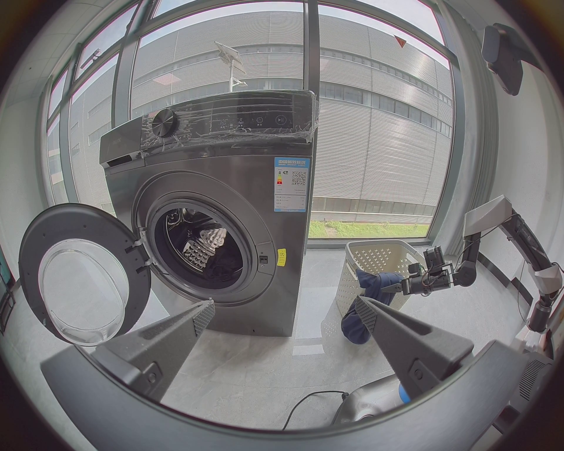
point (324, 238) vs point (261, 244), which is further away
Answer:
point (324, 238)
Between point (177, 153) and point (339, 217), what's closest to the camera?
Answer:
point (177, 153)
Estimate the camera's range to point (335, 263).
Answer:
1058 millimetres
